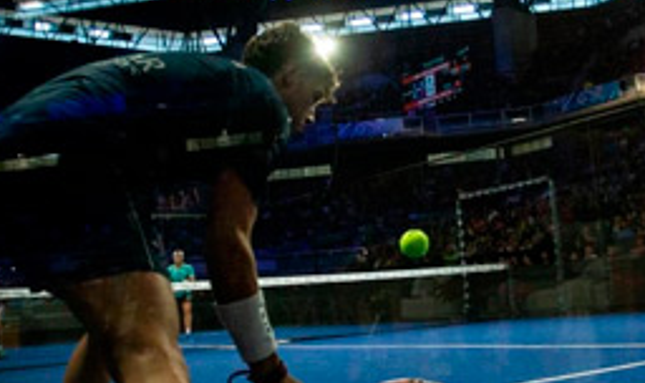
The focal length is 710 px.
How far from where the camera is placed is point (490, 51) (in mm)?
29379

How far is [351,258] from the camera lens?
1245 cm

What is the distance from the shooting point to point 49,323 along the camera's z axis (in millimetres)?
9046

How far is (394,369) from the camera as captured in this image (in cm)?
504

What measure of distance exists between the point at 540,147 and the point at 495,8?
17.1 meters

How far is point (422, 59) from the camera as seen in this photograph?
2946cm

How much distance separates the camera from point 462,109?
27.0 m

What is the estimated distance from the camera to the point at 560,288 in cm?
1030

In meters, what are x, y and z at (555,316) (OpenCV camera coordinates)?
(3.48, 1.85, 10.18)

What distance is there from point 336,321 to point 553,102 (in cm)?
1609

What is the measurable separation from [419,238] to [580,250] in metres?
2.62

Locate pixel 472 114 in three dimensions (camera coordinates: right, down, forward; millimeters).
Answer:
(5475, -2691, 25796)

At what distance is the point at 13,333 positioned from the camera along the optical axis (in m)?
9.36

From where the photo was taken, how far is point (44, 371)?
6745mm

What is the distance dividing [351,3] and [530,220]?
20.6 m

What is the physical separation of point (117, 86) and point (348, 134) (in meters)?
23.6

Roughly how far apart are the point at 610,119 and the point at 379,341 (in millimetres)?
6314

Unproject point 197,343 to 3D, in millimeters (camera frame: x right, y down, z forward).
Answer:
(-1843, 2321, 10758)
